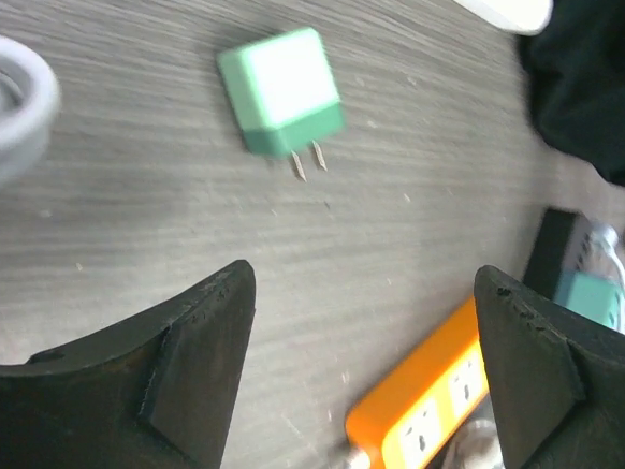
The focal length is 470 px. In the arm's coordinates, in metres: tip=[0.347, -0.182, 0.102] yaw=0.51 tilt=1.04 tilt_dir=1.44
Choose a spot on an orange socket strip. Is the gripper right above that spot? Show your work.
Orange socket strip: at (403, 421)
Going straight down, the gripper lands at: (230, 239)
Gap right in the image ≈ 0.092 m
Gap up in the image ≈ -0.114 m
Image right, in the arm's axes = (cos(yaw), sin(yaw)) = (cos(0.51), sin(0.51)) = (0.873, 0.488)
Image up, in the arm's axes = (-sin(yaw), cos(yaw)) = (-0.488, 0.873)
Move = gap right × image right + gap up × image up = 0.092 × (0.873, 0.488) + (-0.114) × (-0.488, 0.873) = (0.136, -0.055) m
New position = tip + move = (0.347, -0.182) + (0.136, -0.055) = (0.483, -0.237) m
Distance to move = √(0.136² + (-0.055)²) = 0.147 m
Lined up (within 0.02 m)? 0.147 ≥ 0.02, so no
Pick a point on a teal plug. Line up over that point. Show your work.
Teal plug: at (277, 72)
Going straight down, the gripper lands at: (230, 239)
Gap right in the image ≈ 0.006 m
Gap up in the image ≈ 0.070 m
Image right, in the arm's axes = (cos(yaw), sin(yaw)) = (cos(0.51), sin(0.51)) = (0.873, 0.488)
Image up, in the arm's axes = (-sin(yaw), cos(yaw)) = (-0.488, 0.873)
Move = gap right × image right + gap up × image up = 0.006 × (0.873, 0.488) + 0.070 × (-0.488, 0.873) = (-0.029, 0.064) m
New position = tip + move = (0.347, -0.182) + (-0.029, 0.064) = (0.318, -0.118) m
Distance to move = √((-0.029)² + 0.064²) = 0.070 m
Already lined up (within 0.02 m)? 0.070 ≥ 0.02, so no
